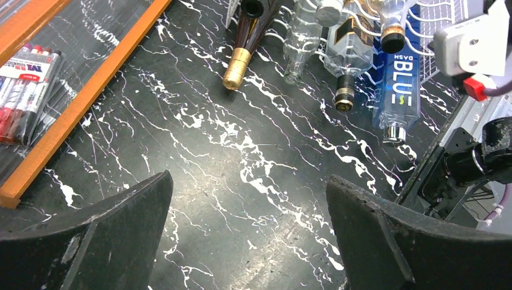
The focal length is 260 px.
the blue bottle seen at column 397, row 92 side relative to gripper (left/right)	Right
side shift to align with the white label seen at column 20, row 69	Left by 29.7 cm
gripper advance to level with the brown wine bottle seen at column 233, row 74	25.4 cm
